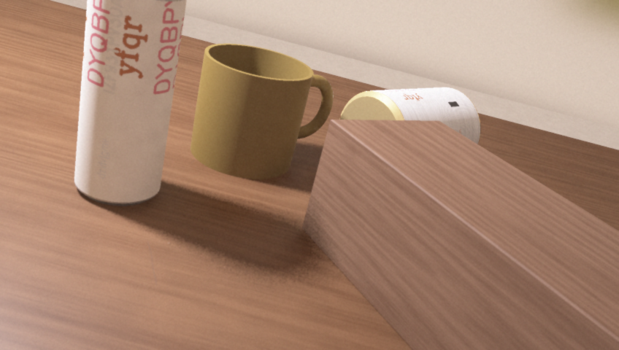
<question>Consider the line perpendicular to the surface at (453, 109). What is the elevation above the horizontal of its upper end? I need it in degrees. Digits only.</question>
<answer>54</answer>
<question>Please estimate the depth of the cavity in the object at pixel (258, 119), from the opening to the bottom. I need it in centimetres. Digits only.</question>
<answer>7</answer>
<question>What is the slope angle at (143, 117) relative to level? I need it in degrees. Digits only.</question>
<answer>90</answer>
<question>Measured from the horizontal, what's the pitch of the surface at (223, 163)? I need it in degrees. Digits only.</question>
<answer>88</answer>
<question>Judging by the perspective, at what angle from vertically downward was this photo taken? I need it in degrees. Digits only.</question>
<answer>66</answer>
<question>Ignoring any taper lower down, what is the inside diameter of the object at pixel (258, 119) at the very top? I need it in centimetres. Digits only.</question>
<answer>8</answer>
